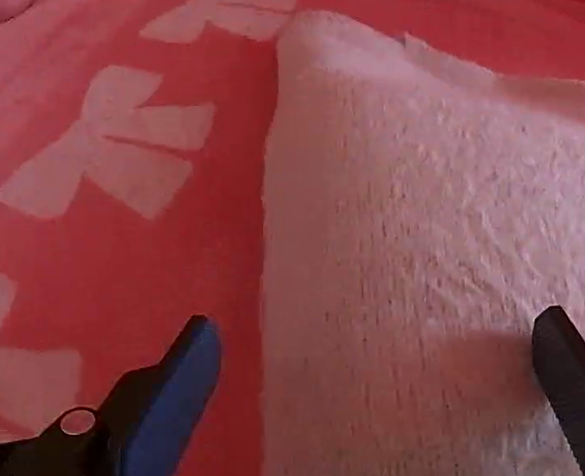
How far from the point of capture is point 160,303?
0.19 m

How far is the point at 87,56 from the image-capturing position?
0.29 meters

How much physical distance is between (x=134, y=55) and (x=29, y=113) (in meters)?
0.08

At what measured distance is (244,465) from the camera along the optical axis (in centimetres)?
15.8

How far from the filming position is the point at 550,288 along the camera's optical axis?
131 mm

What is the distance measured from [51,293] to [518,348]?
17.2 cm

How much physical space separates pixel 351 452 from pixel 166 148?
0.18m

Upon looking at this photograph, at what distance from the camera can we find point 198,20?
31.6cm

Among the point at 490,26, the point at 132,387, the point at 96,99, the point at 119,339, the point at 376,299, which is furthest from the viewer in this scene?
the point at 490,26

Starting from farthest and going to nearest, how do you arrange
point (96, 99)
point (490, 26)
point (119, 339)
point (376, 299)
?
point (490, 26)
point (96, 99)
point (119, 339)
point (376, 299)

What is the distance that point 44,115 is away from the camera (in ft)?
0.84

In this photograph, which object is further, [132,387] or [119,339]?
[119,339]

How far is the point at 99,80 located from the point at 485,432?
26.8cm

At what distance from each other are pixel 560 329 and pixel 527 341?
0.070ft

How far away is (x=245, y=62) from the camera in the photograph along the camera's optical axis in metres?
0.29

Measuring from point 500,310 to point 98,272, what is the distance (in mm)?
153

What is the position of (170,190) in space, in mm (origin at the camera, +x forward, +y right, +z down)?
(227, -56, -21)

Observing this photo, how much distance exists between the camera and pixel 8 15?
1.019 feet

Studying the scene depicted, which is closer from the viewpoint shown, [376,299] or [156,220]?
[376,299]

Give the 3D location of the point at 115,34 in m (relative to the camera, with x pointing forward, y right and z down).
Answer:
(0.309, -0.125, -0.133)

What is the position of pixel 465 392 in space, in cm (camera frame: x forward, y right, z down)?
(11.3, 4.1, 3.8)

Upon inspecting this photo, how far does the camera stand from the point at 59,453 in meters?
0.07
